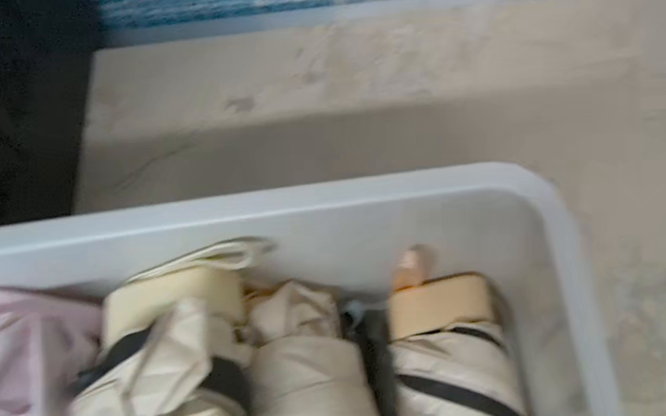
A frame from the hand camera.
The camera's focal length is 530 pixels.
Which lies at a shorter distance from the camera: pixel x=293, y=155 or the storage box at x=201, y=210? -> The storage box at x=201, y=210.
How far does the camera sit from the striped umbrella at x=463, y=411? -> About 23.0 centimetres.
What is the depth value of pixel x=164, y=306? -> About 23.8 centimetres.
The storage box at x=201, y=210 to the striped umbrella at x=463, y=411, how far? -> About 13.7 centimetres.
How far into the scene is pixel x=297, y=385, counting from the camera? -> About 23.1 centimetres.
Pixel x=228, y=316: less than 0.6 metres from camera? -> Yes.
